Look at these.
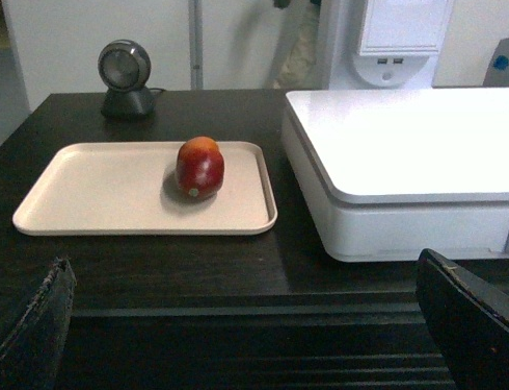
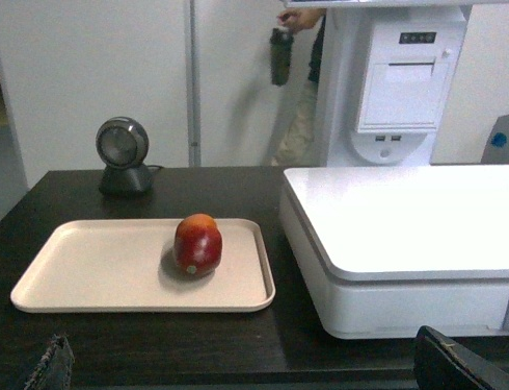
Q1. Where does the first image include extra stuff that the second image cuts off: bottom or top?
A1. bottom

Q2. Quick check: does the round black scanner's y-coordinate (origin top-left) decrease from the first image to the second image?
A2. no

